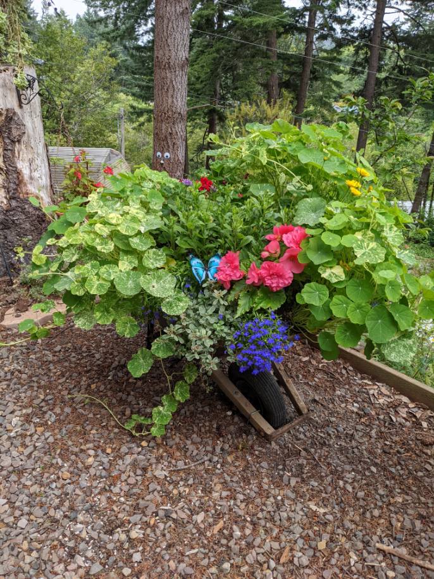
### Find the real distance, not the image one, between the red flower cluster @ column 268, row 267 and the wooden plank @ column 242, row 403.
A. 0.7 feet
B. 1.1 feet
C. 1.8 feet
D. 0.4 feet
C

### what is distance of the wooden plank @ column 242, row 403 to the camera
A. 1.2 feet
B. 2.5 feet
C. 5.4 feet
C

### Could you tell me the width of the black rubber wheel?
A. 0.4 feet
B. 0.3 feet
A

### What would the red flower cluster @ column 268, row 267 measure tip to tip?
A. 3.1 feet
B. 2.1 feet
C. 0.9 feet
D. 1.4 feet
C

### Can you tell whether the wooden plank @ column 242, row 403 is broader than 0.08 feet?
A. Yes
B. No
A

